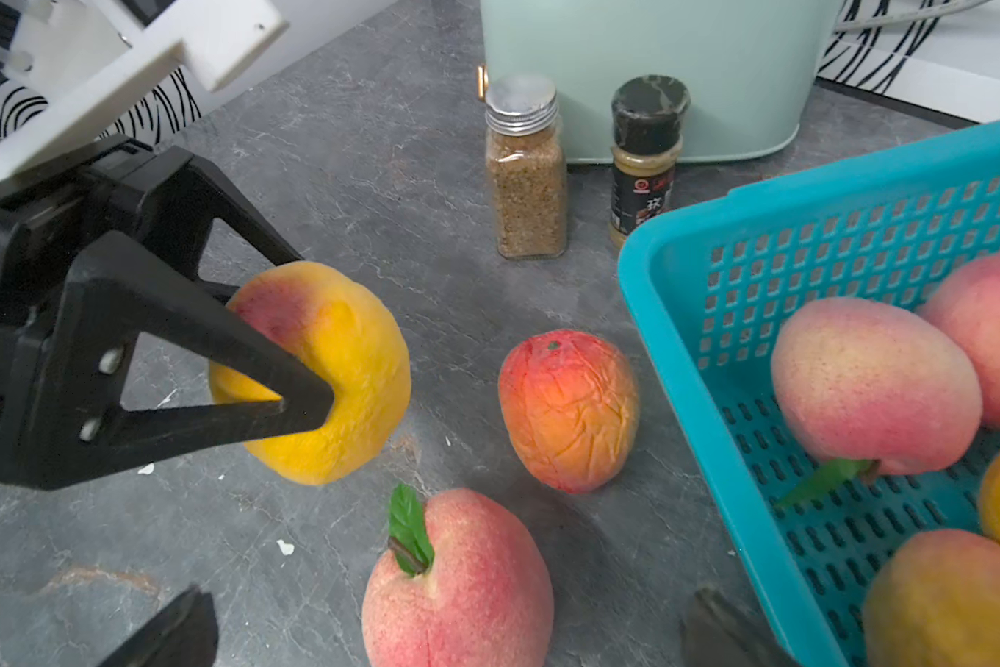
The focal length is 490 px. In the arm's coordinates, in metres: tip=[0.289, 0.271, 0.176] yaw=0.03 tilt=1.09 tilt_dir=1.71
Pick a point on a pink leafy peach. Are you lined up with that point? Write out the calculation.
Pink leafy peach: pixel (467, 628)
Spot straight below the gripper: (509, 609)
Error right in the picture ≈ -0.015 m
Error up in the picture ≈ -0.006 m
Picture right, in the arm's axes = (cos(yaw), sin(yaw)) = (cos(0.03), sin(0.03)) = (1.000, 0.030)
Picture up, in the arm's axes = (-sin(yaw), cos(yaw)) = (-0.030, 1.000)
Move = error right × picture right + error up × picture up = -0.015 × (1.000, 0.030) + (-0.006) × (-0.030, 1.000) = (-0.015, -0.006) m
Goal = tip + move = (0.289, 0.271) + (-0.015, -0.006) = (0.274, 0.265) m
Length of the move = √((-0.015)² + (-0.006)²) = 0.016 m
Lined up (within 0.02 m)? 0.016 < 0.02, so yes
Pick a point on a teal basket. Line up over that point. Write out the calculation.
Teal basket: pixel (824, 200)
Spot straight below the gripper: (509, 609)
Error right in the picture ≈ 0.153 m
Error up in the picture ≈ 0.143 m
Picture right, in the arm's axes = (cos(yaw), sin(yaw)) = (cos(0.03), sin(0.03)) = (1.000, 0.030)
Picture up, in the arm's axes = (-sin(yaw), cos(yaw)) = (-0.030, 1.000)
Move = error right × picture right + error up × picture up = 0.153 × (1.000, 0.030) + 0.143 × (-0.030, 1.000) = (0.149, 0.148) m
Goal = tip + move = (0.289, 0.271) + (0.149, 0.148) = (0.438, 0.419) m
Length of the move = √(0.149² + 0.148²) = 0.210 m
Lined up already (within 0.02 m)? 0.210 ≥ 0.02, so no
